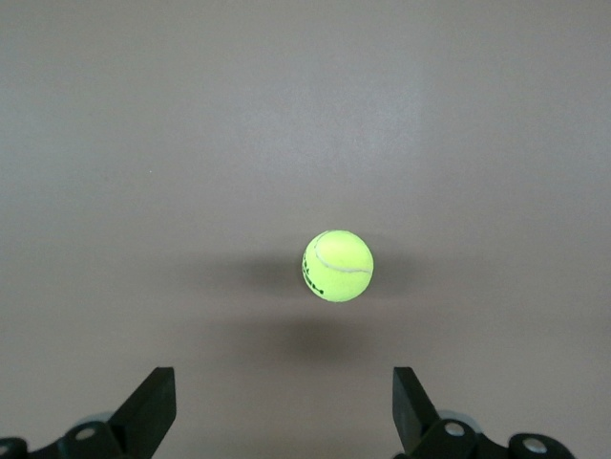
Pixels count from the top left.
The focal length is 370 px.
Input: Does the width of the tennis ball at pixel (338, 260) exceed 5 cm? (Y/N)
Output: Y.
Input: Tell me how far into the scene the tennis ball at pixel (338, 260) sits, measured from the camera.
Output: About 31.7 cm.
